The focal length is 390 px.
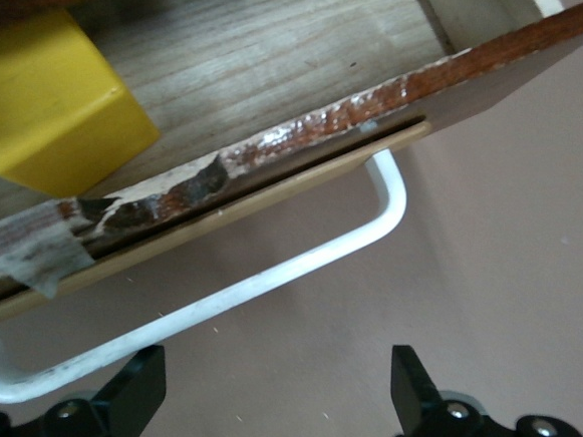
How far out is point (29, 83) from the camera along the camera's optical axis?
125 mm

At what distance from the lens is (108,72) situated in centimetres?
13.0

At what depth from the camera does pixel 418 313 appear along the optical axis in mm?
295

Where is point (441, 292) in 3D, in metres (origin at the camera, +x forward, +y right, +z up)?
(0.298, 0.116, -0.057)

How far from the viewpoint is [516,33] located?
113mm

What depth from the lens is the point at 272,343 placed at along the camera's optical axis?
11.20 inches

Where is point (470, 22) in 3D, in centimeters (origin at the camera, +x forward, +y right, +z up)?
(18.3, 8.6, 9.4)

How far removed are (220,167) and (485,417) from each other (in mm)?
99

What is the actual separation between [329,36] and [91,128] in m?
0.124

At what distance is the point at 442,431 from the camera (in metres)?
0.095

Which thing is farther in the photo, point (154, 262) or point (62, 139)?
point (154, 262)

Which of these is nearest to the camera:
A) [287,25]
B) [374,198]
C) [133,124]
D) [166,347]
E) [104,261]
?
[104,261]

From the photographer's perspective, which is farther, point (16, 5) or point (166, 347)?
point (166, 347)

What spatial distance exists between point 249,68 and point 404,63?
3.15 inches

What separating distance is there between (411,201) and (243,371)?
182 mm

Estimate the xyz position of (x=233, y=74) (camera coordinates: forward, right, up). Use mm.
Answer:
(191, -28, 71)

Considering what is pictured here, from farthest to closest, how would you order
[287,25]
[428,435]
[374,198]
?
[374,198] > [287,25] > [428,435]

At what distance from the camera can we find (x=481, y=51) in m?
0.112

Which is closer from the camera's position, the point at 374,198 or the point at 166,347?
the point at 166,347

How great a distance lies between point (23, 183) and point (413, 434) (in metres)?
0.145

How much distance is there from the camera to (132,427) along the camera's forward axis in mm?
125

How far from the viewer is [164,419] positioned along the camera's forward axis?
27.1cm

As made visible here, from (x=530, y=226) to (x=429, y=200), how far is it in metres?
0.086
